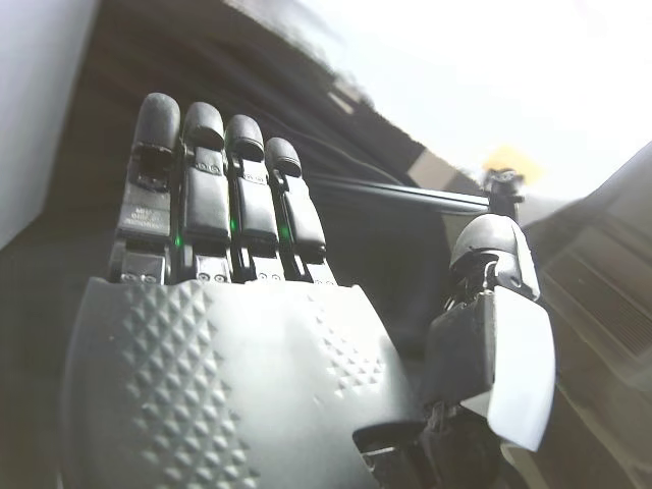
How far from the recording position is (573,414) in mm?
1861

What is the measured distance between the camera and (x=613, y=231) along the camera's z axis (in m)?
1.68

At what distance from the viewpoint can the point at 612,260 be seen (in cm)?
168.5

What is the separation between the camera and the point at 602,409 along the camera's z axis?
5.800ft

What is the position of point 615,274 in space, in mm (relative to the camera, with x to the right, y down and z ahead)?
(1412, 28, 1676)

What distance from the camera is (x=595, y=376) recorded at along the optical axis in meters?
1.77

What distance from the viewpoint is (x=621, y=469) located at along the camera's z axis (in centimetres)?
174.1

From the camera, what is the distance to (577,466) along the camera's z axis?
1880 millimetres

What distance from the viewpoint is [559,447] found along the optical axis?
6.334ft

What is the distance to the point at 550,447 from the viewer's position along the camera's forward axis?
1964mm
